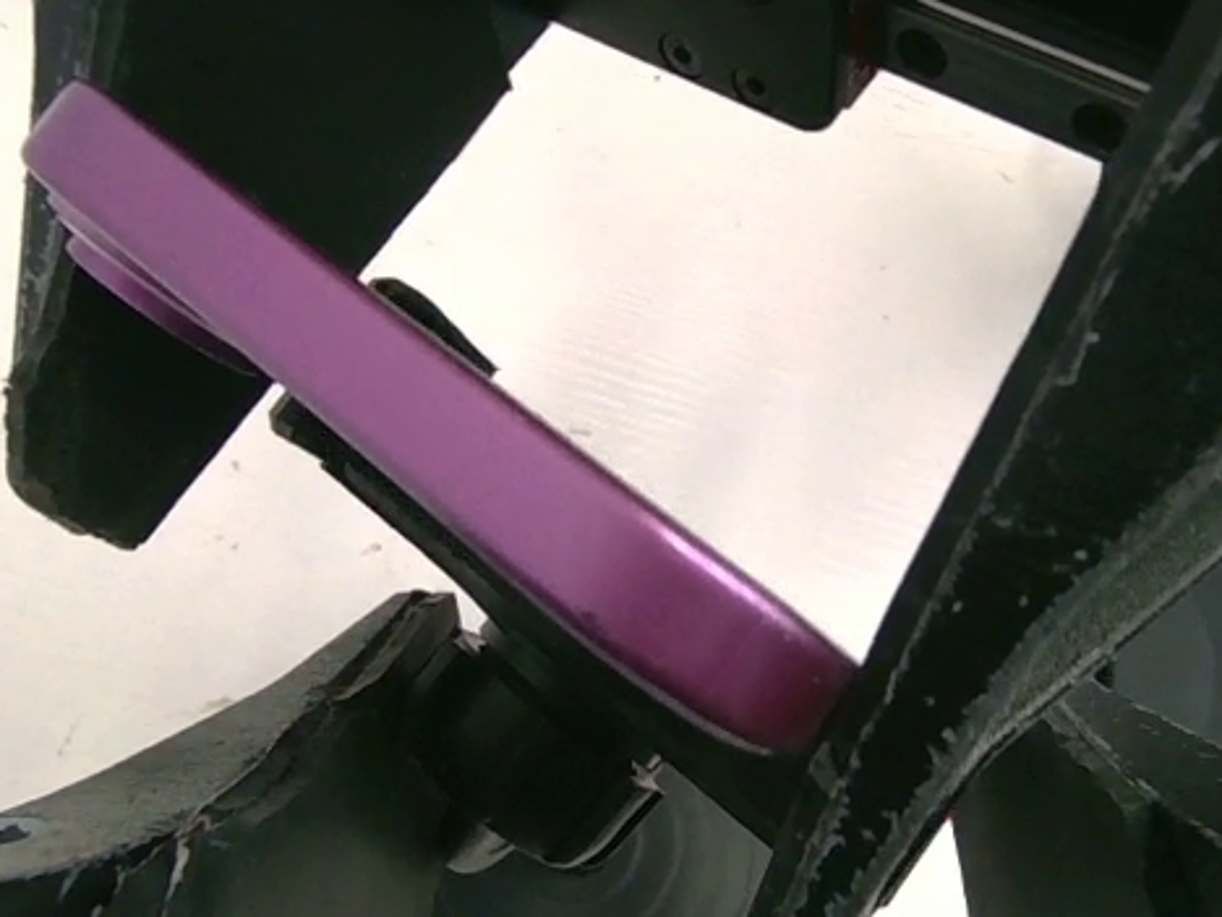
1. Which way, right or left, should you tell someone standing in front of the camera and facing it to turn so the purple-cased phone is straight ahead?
Right
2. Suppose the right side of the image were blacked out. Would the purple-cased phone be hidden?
No
